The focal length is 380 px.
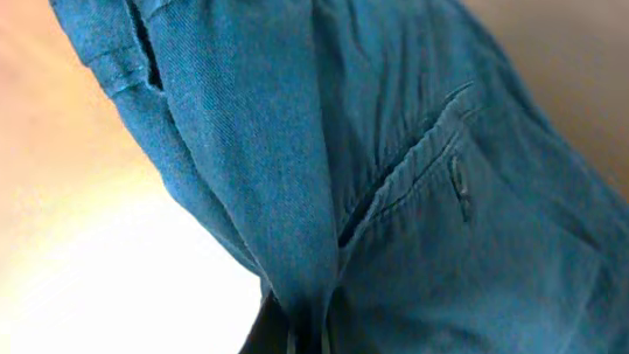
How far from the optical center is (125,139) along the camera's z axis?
243 mm

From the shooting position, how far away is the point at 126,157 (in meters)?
0.243

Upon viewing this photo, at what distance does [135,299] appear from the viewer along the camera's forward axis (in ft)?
0.780

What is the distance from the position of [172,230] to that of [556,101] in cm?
26.1

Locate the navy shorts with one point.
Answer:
(404,194)

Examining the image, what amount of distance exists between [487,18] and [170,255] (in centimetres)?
25.7

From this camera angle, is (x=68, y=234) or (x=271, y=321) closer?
(x=271, y=321)

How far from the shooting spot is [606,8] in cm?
24.9

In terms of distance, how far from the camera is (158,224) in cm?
24.0

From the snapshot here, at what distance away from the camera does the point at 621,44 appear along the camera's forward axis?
0.811ft

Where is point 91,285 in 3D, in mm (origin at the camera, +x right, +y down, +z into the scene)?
(-142, 69, 238)

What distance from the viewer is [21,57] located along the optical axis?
9.70 inches

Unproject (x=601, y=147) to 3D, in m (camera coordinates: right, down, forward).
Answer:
(0.184, -0.019, 0.244)

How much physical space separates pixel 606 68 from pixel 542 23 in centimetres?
5.0

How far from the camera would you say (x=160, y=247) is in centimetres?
24.0
